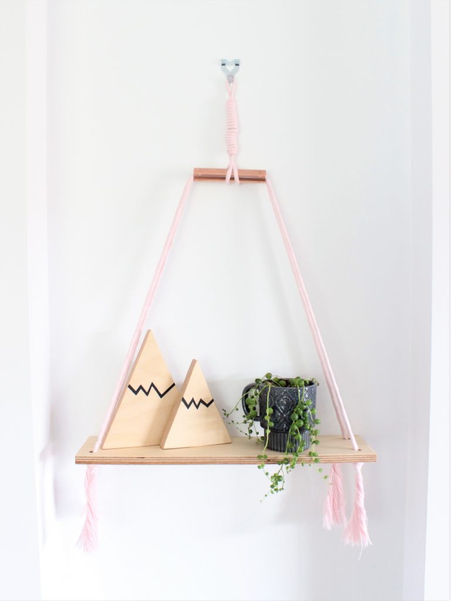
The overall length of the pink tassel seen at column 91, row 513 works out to 119 mm.
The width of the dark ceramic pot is 88 mm.
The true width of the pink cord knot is 17 mm.
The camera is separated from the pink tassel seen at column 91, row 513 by 975 mm.
